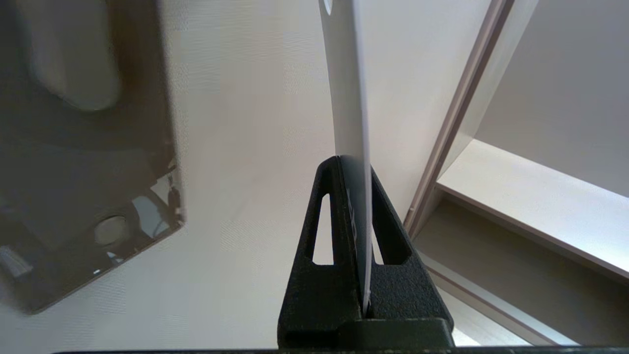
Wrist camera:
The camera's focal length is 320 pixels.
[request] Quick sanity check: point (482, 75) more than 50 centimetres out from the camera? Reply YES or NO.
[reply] YES
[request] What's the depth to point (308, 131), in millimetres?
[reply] 280 millimetres
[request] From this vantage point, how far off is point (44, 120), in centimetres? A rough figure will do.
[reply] 10 centimetres
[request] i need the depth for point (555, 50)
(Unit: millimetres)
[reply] 1016 millimetres
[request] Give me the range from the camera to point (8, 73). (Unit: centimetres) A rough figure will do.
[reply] 9 centimetres
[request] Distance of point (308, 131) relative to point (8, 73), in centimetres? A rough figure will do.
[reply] 21 centimetres
